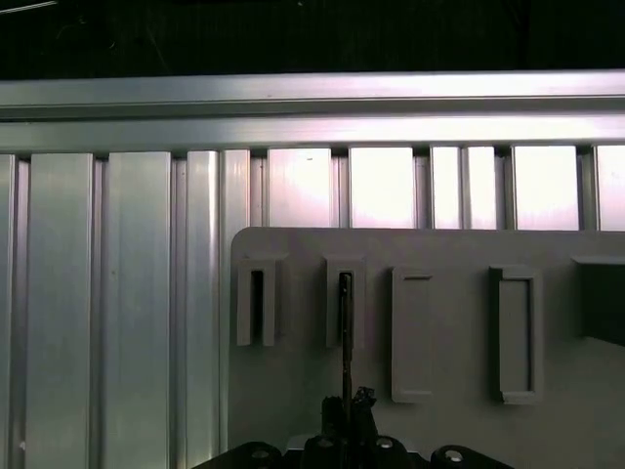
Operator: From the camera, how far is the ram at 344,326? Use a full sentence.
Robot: The z-distance from the camera to the ram at 344,326 is 15.5 centimeters.
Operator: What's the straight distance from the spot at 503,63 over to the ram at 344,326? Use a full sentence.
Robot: As the crow flies, the spot at 503,63 to the ram at 344,326 is 103.0 centimeters.
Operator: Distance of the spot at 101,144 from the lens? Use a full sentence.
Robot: In camera coordinates, the spot at 101,144 has a depth of 18.9 centimeters.
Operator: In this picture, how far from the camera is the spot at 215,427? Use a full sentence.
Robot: From the lens, the spot at 215,427 is about 18.3 centimeters away.
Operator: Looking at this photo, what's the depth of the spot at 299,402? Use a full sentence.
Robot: In this image, the depth of the spot at 299,402 is roughly 17.8 centimeters.
